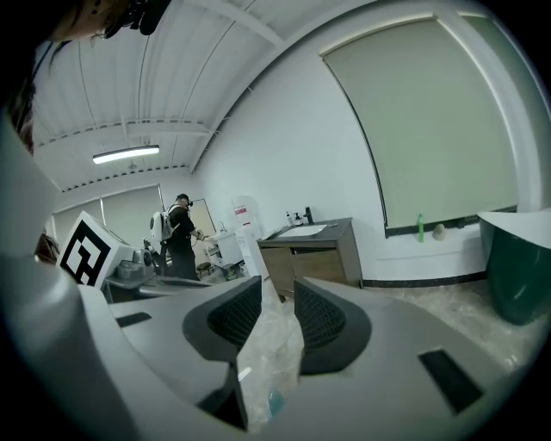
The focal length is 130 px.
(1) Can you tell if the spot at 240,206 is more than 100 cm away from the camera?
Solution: yep
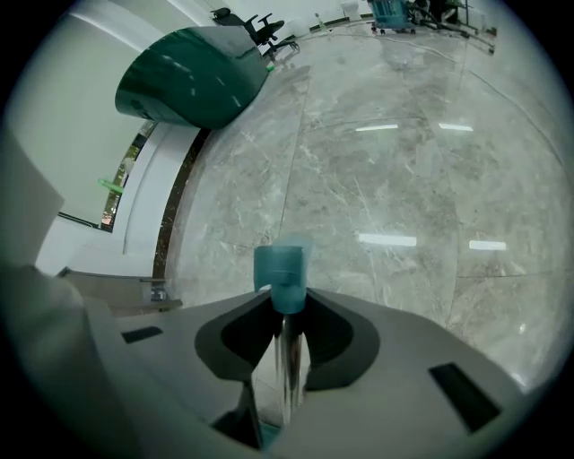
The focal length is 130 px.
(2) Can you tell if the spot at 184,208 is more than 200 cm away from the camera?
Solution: nope
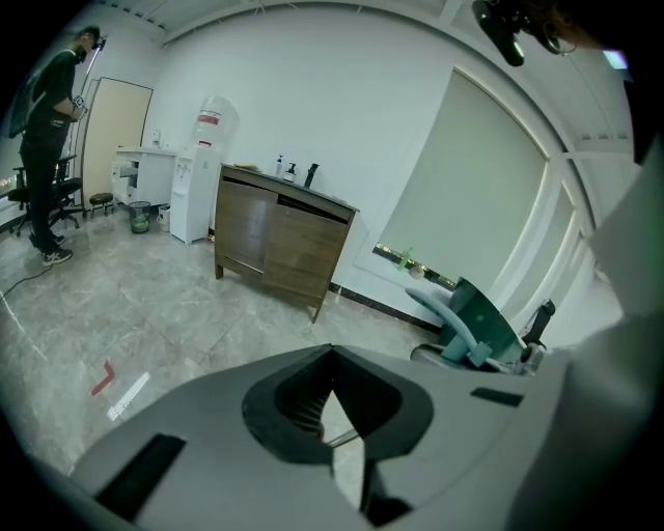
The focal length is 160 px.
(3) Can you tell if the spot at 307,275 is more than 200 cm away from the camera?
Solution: nope
